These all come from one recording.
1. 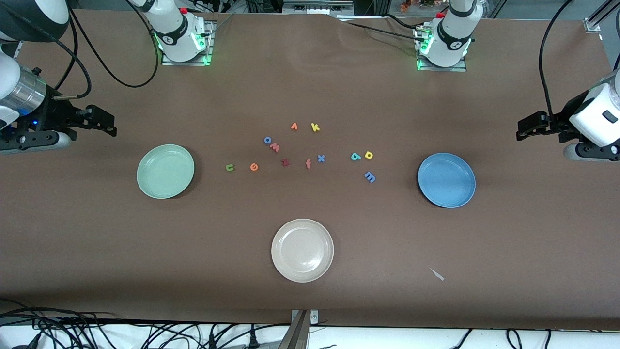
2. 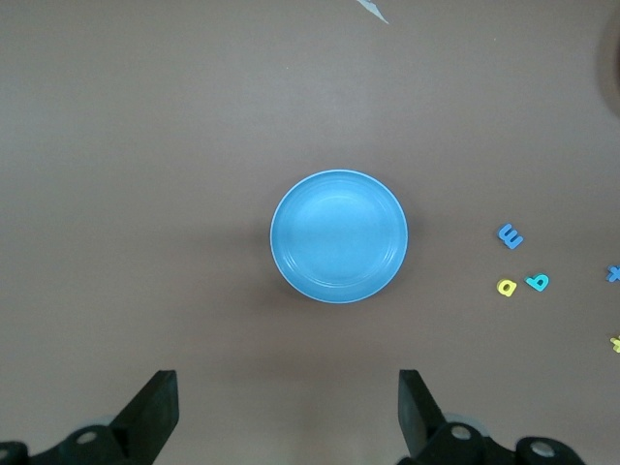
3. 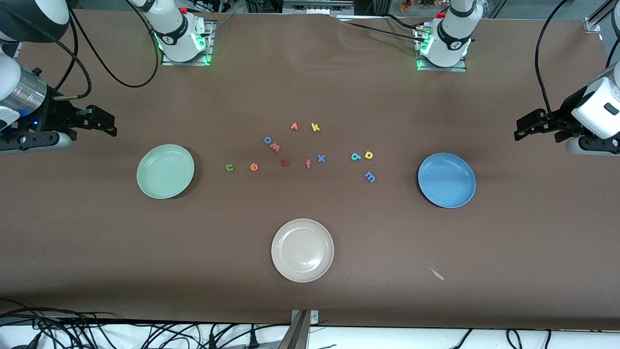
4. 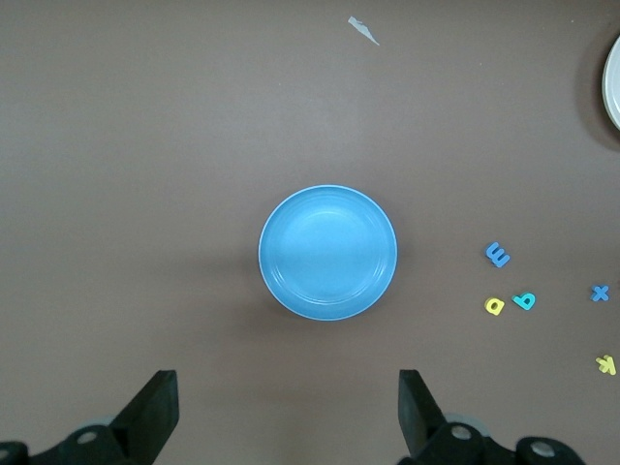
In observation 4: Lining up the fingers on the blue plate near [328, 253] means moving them 3 centimetres to the right and 0 centimetres up.
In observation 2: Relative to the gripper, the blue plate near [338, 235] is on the right.
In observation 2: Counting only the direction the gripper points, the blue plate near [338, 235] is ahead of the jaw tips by 40 centimetres.
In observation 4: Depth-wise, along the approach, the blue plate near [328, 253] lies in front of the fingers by 39 centimetres.
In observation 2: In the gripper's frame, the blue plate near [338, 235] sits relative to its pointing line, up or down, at 3 centimetres up.
